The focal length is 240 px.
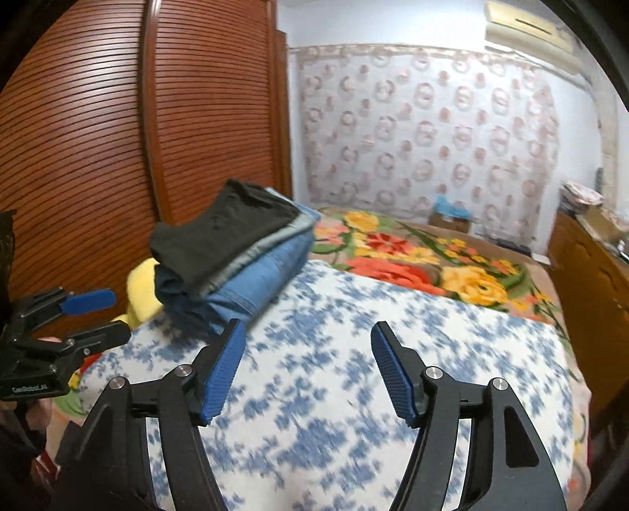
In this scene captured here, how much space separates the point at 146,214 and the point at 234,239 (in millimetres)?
650

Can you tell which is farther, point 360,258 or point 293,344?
point 360,258

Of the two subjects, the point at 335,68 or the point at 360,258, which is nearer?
the point at 360,258

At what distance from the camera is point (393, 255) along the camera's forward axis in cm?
104.1

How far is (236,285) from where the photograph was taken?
11.91 inches

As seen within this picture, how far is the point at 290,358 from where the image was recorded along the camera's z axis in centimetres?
29.0

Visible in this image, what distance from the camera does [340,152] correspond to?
1982mm

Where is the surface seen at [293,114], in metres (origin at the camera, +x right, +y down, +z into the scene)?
(-0.135, -1.364, 1.967)

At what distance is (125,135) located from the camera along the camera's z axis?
0.554 meters

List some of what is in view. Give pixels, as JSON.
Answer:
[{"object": "slatted wardrobe door", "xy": [98, 138]}]

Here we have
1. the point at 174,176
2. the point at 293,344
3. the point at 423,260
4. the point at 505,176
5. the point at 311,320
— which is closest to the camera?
the point at 293,344

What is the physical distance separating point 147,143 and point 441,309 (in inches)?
36.32

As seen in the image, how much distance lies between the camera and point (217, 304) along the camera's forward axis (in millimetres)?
288

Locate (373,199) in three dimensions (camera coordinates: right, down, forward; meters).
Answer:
(0.577, -0.544, 2.048)

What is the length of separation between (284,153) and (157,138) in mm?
777

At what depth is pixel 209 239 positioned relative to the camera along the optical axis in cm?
30.6

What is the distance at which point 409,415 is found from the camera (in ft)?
0.206

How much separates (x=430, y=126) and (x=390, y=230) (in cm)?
105.4
